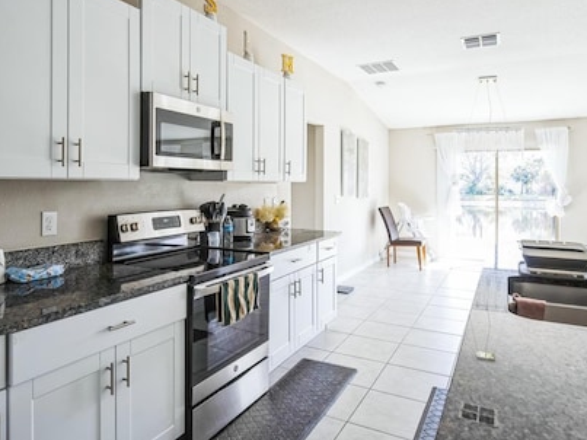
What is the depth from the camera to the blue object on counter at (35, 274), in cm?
183.9
